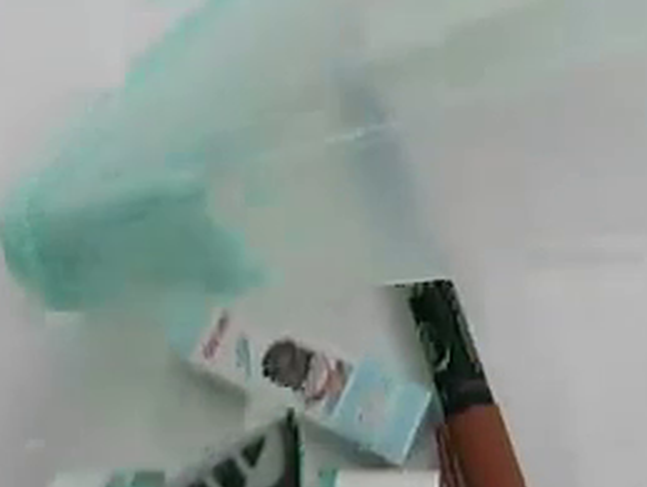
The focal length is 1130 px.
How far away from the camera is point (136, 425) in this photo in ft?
0.840

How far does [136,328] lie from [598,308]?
4.16 inches

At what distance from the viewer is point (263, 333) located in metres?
0.249

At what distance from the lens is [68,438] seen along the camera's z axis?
0.258m

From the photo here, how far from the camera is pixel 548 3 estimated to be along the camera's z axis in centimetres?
25.4

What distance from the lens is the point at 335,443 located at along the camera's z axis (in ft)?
0.804

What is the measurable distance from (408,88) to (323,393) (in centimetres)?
7.2

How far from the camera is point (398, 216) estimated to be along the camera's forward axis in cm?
26.1

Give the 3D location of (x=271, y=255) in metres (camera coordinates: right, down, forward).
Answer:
(-0.012, 0.003, 0.264)

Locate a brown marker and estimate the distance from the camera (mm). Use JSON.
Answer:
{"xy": [483, 458], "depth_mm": 232}

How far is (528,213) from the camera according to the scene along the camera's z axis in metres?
0.254

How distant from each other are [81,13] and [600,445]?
0.166 metres

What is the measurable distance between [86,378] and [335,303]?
6.0 cm

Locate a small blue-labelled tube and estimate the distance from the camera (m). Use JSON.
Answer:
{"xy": [311, 378], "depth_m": 0.241}

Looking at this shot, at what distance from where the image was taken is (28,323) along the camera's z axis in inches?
10.55

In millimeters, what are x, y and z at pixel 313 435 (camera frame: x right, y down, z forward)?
(-2, 42, 246)
